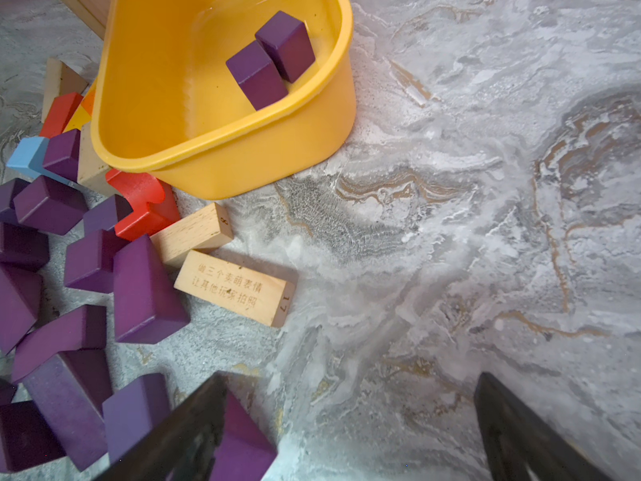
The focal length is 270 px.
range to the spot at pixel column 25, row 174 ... 273 millimeters
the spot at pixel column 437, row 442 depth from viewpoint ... 124 millimeters
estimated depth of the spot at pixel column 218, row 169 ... 165 millimeters
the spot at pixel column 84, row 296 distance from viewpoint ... 228 millimeters
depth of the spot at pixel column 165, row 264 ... 195 millimeters
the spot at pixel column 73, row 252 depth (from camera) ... 201 millimeters
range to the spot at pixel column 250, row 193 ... 206 millimeters
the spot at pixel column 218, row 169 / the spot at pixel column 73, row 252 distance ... 124 millimeters
